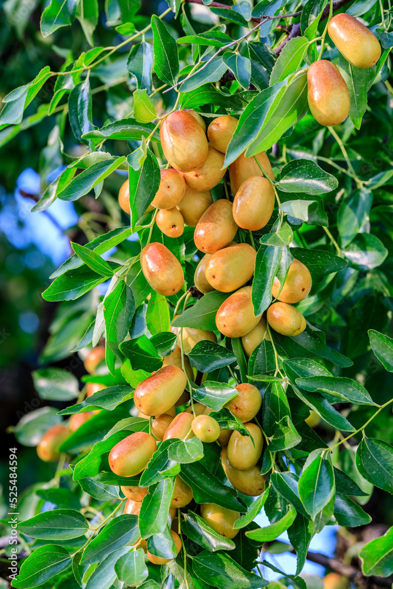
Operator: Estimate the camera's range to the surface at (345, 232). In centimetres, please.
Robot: around 59.5cm
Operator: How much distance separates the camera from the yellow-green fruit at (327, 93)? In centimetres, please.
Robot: around 40.0cm
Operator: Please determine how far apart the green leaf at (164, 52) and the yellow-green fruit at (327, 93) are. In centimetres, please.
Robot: around 11.6cm
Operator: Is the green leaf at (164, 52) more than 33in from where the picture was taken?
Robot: no
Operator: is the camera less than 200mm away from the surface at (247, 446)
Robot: no
